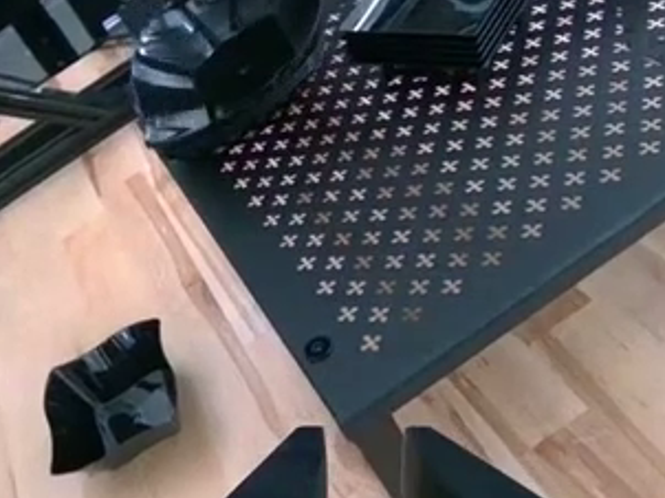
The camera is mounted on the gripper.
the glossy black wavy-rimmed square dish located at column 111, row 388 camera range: 0.449 m
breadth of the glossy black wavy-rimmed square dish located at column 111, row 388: 0.080 m
